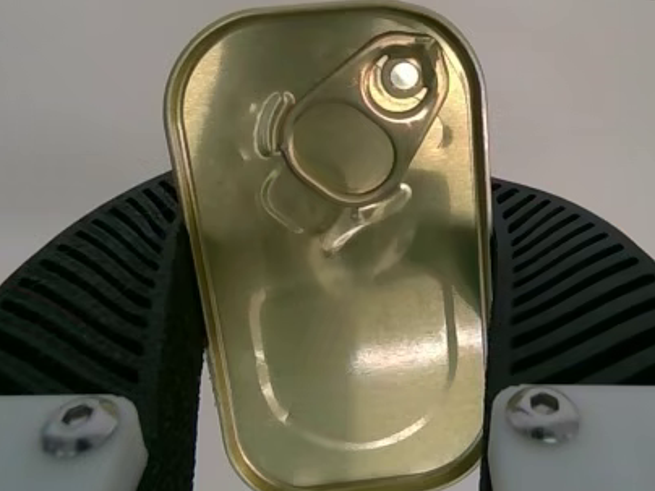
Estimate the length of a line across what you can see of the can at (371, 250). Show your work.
True size ≈ 5.1 cm
Edge pixels: (195, 264), (487, 241)
Size in pixels = √((487 - 195)² + (264 - 241)²) = 293 px
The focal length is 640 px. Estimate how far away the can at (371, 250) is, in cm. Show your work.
Depth = focal length × true size / size in pixels = 640 × 5.1 / 293 = 11.1 cm
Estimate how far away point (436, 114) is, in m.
0.109
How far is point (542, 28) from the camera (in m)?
0.468
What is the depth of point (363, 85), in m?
0.108
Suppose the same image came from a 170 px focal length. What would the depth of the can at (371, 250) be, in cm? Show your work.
Depth = focal length × true size / size in pixels = 170 × 5.1 / 293 = 3.0 cm
